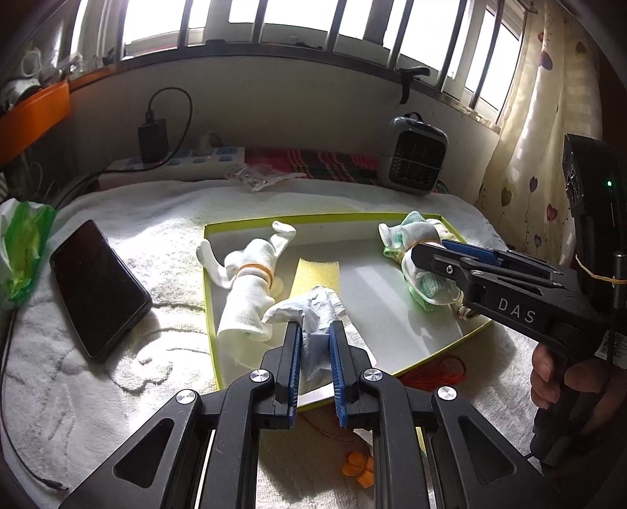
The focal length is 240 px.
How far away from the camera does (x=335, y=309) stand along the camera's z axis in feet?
0.409

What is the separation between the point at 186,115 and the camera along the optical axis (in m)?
0.338

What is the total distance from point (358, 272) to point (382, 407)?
0.542 feet

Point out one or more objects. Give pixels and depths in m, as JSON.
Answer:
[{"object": "crumpled tissue wad", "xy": [309, 313], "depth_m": 0.120}]

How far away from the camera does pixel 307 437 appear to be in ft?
0.409

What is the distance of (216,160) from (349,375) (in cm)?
34.7

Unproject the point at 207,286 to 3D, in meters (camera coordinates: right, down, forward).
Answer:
(-0.069, 0.013, 0.149)

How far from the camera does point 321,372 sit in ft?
0.366

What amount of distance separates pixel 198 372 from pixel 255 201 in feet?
0.656

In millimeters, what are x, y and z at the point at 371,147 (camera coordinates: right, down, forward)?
(131, -267, 487)

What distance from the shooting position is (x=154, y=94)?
28.4 cm

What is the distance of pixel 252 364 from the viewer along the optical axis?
14.0cm

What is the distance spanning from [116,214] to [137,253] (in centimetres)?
10.0

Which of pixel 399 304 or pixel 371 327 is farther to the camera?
pixel 399 304

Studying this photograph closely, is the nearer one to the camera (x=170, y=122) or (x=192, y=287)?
(x=192, y=287)

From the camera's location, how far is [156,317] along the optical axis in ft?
0.517

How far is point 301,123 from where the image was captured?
1.368 ft

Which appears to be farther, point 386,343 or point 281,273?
point 281,273
